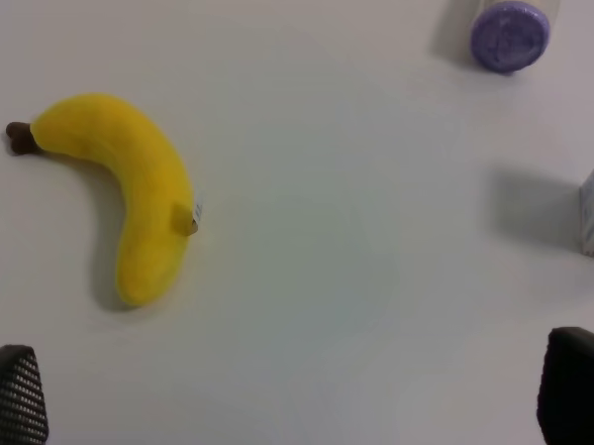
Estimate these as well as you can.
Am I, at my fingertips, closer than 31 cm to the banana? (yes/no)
yes
